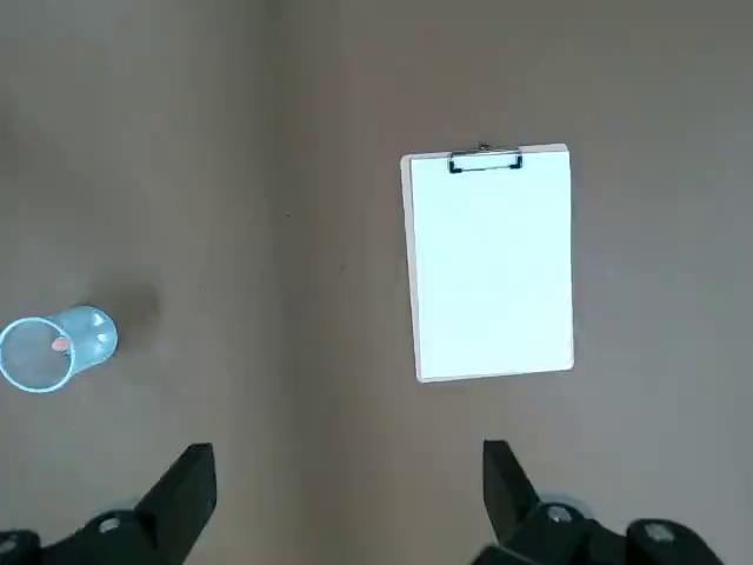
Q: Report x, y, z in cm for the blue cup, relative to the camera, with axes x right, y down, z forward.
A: [-41.3, 8.2, 56.1]
